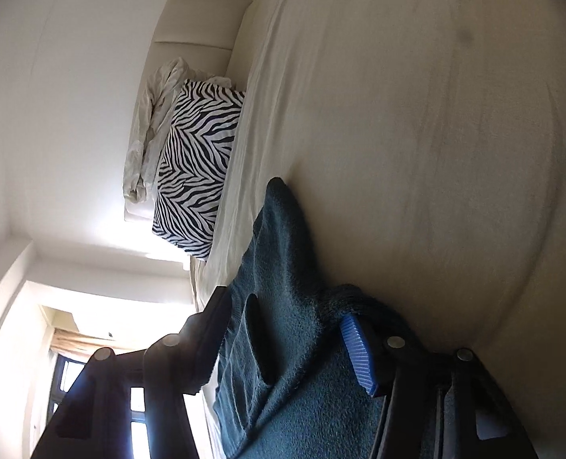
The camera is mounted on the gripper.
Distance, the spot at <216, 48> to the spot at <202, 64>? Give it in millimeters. 153
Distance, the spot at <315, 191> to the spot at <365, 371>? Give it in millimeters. 139
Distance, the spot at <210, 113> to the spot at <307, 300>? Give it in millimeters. 643
